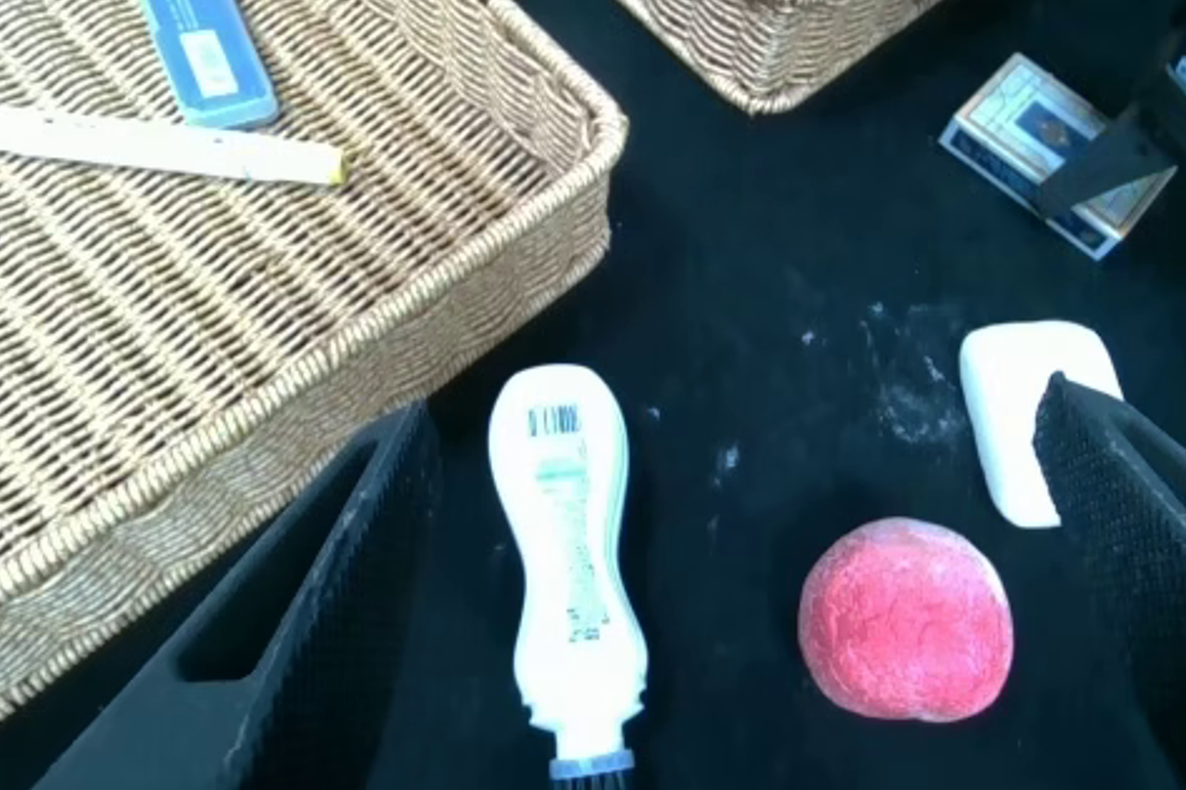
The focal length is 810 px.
If the robot shifts sideways to the camera's right, does it go away from or toward the red-pink peach?
1) away from
2) toward
Answer: 2) toward
If the red-pink peach and the white brush-tipped bottle at (x=567, y=585) got mixed up and traded places, where would the red-pink peach sit relative to the white brush-tipped bottle at (x=567, y=585) afterward, left or right?
1) left
2) right
Answer: 1) left
